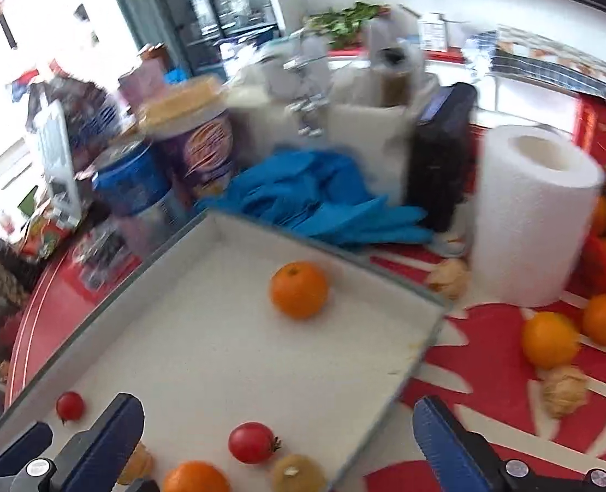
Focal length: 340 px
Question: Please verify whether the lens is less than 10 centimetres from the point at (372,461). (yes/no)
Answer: No

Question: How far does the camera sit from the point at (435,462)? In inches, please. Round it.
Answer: 3 inches

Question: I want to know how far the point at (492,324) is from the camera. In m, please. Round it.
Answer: 0.19 metres

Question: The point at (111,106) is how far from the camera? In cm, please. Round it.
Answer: 36 centimetres

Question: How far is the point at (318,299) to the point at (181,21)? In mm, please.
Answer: 2537 millimetres

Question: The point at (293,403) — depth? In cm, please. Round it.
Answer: 17 centimetres

